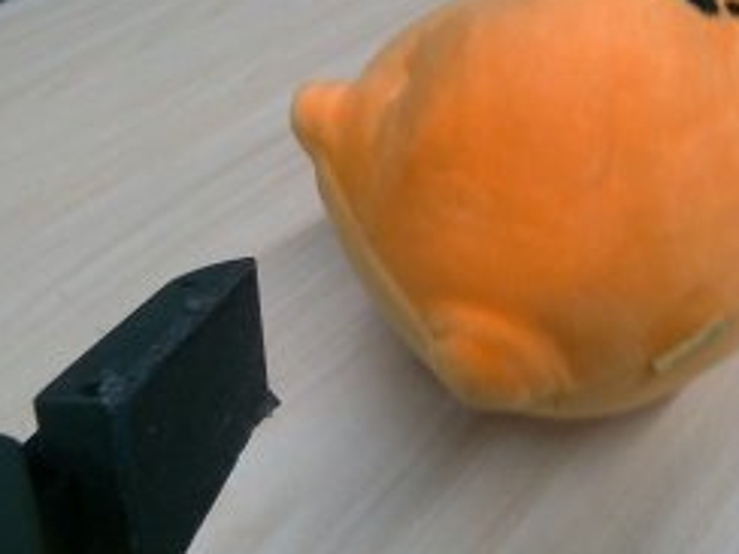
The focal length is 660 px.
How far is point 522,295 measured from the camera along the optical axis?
0.124 meters

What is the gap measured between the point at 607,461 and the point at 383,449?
0.065 metres

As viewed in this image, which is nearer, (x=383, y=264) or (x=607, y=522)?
(x=383, y=264)

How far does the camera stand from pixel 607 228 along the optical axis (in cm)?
11.7

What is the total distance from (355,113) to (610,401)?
86mm

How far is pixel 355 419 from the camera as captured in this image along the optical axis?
0.206 metres

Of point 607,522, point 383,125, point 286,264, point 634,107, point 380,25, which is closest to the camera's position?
point 634,107

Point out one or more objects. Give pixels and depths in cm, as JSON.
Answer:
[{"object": "toy", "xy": [586, 171], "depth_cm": 11.6}]

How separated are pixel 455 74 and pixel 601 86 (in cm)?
2.7

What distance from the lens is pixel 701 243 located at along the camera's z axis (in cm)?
11.8

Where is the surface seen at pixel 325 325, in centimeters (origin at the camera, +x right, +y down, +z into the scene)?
(-1.4, 1.6, 23.0)

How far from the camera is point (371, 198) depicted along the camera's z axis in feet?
0.461

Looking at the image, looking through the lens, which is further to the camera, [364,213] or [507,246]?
[364,213]

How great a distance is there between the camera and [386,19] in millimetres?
355

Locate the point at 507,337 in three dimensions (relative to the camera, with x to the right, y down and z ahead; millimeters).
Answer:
(27, 12, 127)

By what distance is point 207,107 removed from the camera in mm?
322

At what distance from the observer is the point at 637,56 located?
0.369 ft
